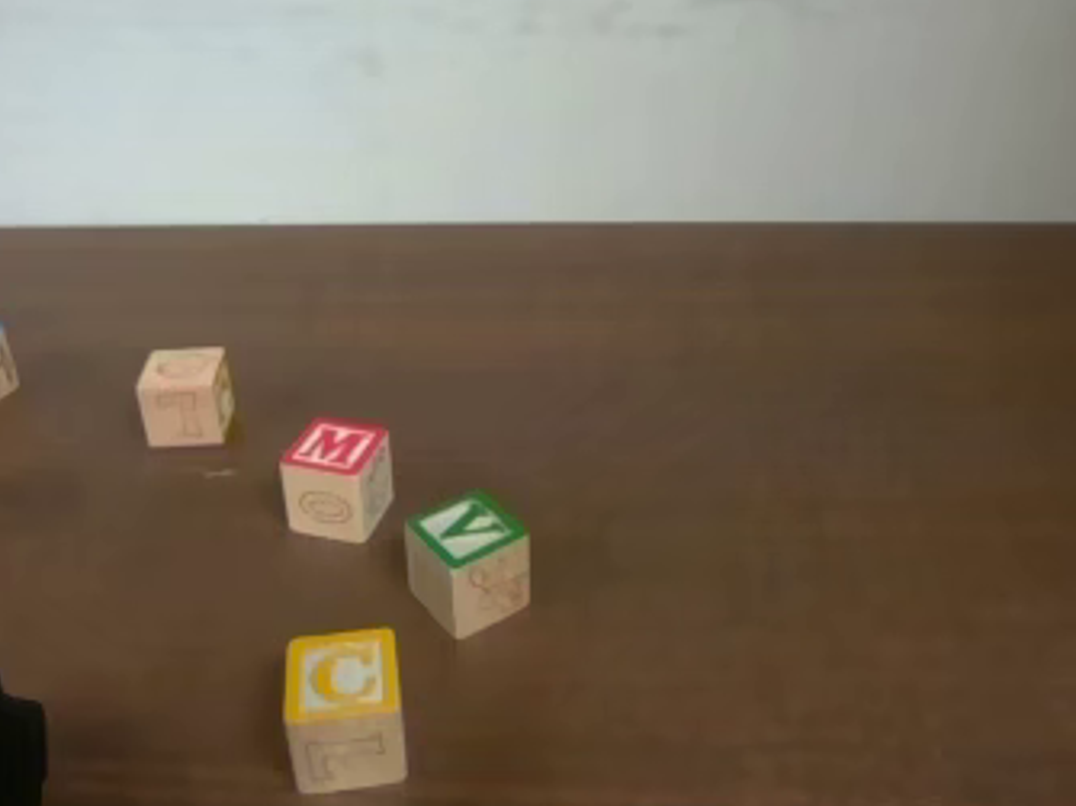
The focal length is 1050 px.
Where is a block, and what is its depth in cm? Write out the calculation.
Pixel: (348, 749)
Opposite edges: (334, 633), (351, 786)
Apparent size = sqrt((351 - 334)^2 + (786 - 633)^2) = 154 px
Actual size: about 4.1 cm
Distance from the camera = focal length * actual size / apparent size = 1050 * 4.1 / 154 = 28.0 cm
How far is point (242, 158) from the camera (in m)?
0.610
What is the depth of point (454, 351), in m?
0.499
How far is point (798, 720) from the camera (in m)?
0.307
